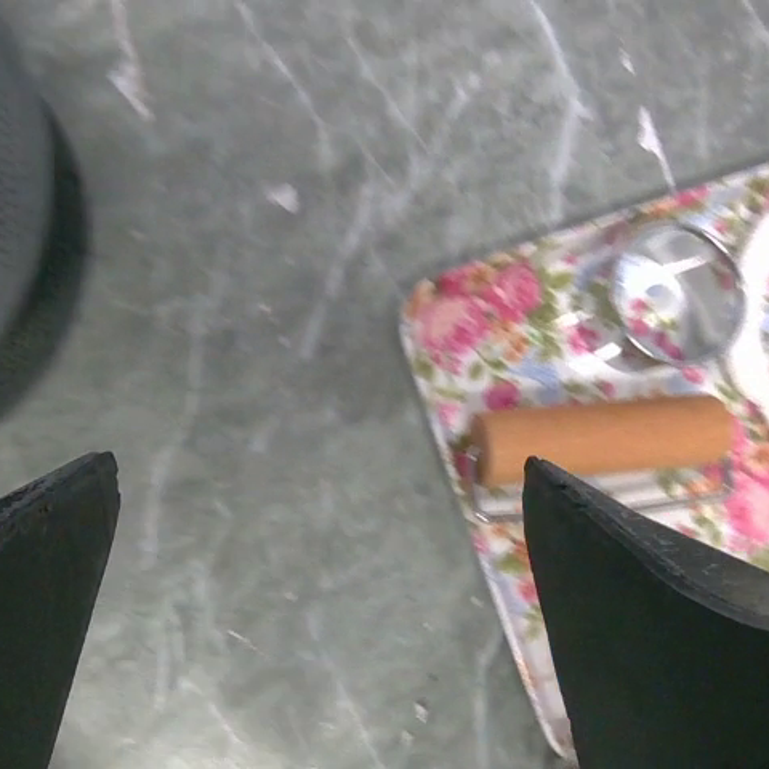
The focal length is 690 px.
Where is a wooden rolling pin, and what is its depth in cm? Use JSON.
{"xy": [657, 433], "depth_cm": 27.8}
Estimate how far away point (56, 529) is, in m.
0.12
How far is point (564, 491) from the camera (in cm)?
12.0
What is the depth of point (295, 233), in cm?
29.6
